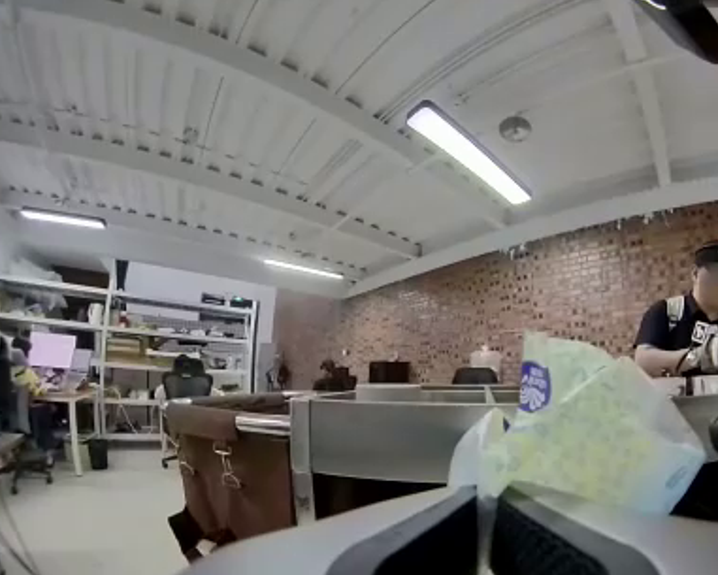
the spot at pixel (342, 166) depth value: 104.0 in
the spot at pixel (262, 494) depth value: 12.6 in
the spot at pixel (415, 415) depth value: 9.9 in
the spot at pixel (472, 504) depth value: 3.0 in
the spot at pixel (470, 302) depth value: 115.0 in
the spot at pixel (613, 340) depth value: 63.4 in
